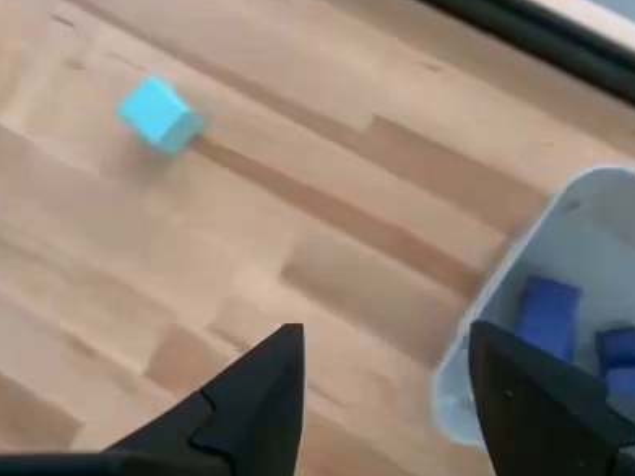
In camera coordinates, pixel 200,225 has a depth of 32.6 cm.
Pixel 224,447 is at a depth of 6.0 cm.
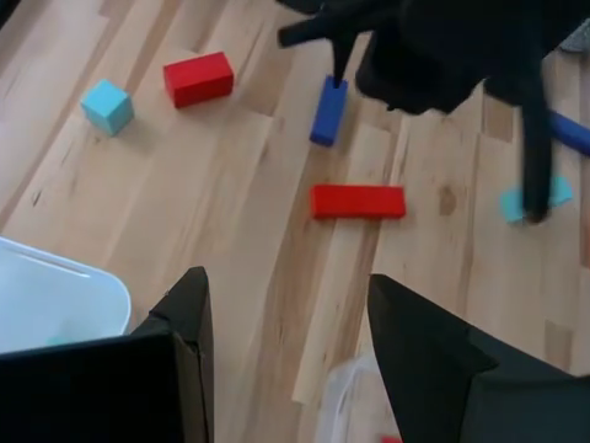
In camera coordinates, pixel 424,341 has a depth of 7.2 cm.
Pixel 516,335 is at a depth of 37.7 cm.
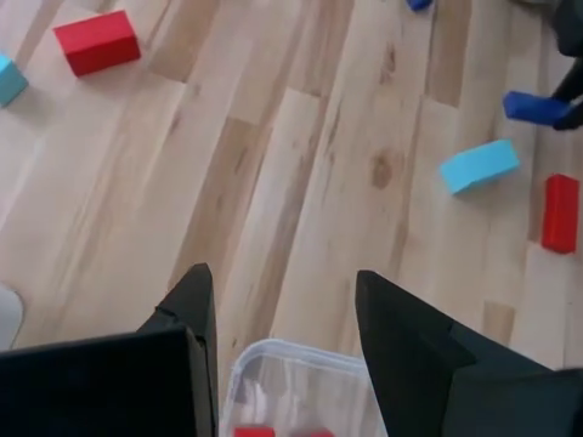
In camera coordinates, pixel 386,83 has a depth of 40.2 cm.
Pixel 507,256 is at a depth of 37.2 cm.
